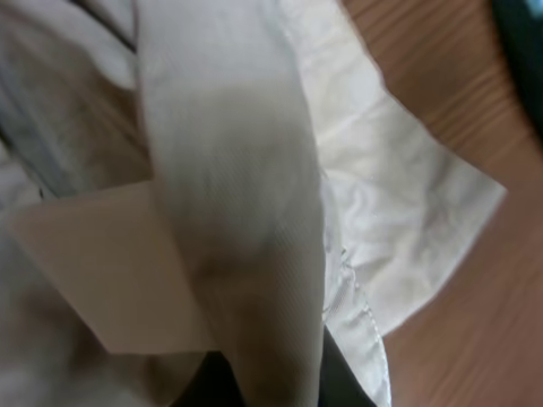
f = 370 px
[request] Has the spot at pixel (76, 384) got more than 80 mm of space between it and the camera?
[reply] yes
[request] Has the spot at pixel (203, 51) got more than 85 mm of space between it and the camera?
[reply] yes
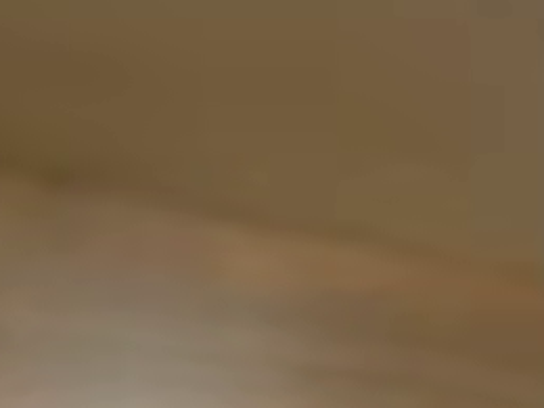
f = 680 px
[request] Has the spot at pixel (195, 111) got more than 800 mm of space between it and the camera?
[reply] no
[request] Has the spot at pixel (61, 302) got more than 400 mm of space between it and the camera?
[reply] yes
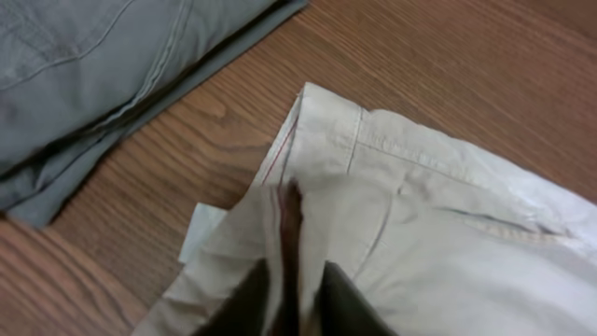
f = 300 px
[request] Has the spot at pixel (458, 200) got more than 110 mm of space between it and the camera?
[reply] yes
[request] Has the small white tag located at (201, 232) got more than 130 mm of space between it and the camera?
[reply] yes
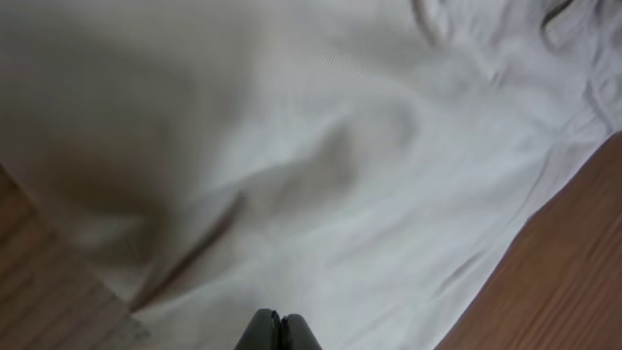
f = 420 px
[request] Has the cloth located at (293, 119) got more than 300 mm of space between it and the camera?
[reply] no
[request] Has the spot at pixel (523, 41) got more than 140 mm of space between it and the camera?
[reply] yes
